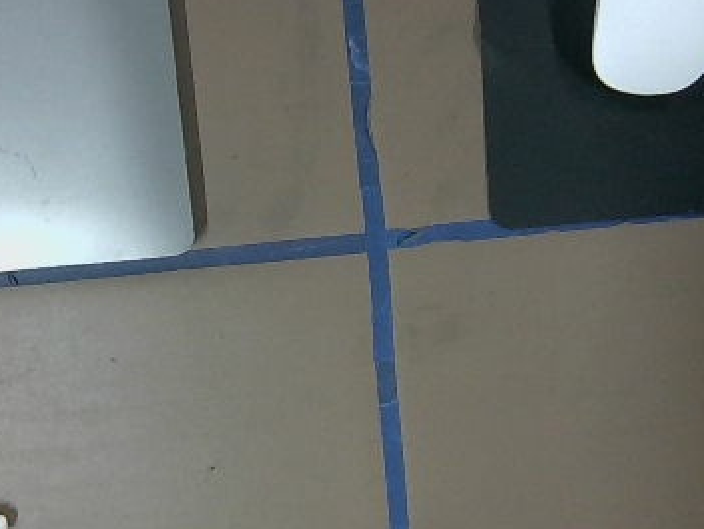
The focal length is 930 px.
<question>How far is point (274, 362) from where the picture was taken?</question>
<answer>Estimated at 46.7 centimetres.</answer>
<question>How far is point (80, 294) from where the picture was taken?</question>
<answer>Estimated at 45.6 centimetres.</answer>
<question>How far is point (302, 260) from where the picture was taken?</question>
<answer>Estimated at 46.0 centimetres.</answer>
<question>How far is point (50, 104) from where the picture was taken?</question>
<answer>Estimated at 43.4 centimetres.</answer>
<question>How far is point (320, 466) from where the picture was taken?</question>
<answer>Estimated at 47.8 centimetres.</answer>
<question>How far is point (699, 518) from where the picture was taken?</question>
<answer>Estimated at 49.4 centimetres.</answer>
